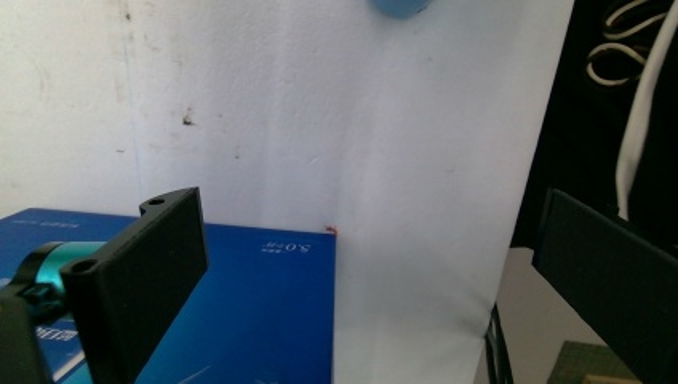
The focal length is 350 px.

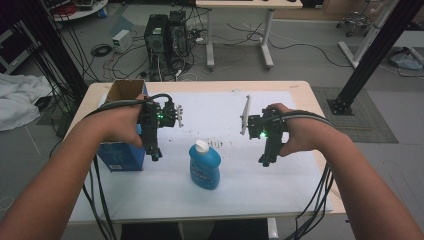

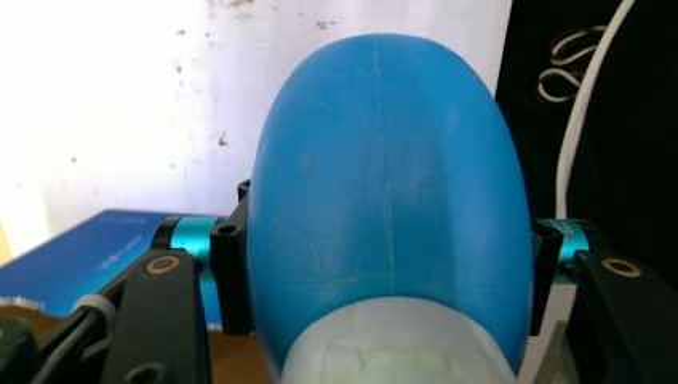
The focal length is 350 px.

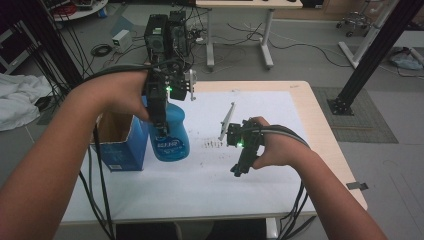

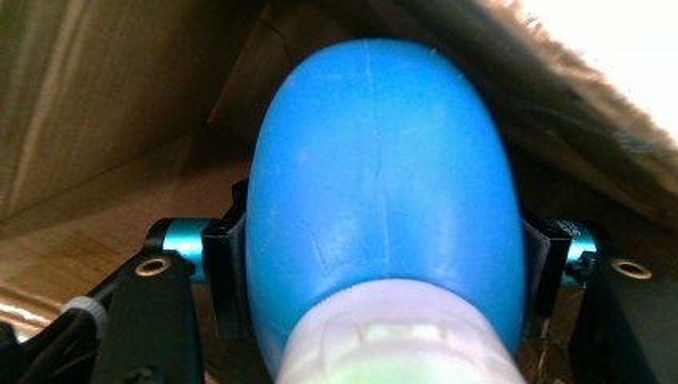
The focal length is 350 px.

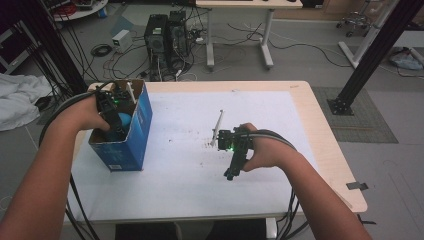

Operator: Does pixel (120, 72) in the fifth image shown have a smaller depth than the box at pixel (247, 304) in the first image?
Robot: Yep.
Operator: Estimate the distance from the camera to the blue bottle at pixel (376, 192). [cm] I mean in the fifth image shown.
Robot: 6.7 cm.
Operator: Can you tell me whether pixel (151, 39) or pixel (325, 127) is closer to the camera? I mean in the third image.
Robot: Pixel (325, 127).
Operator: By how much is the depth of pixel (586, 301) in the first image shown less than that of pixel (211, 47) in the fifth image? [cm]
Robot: 7.0 cm.
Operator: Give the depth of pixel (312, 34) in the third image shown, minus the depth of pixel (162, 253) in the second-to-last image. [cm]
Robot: 23.3 cm.
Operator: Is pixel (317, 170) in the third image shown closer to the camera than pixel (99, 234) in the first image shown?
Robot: Yep.
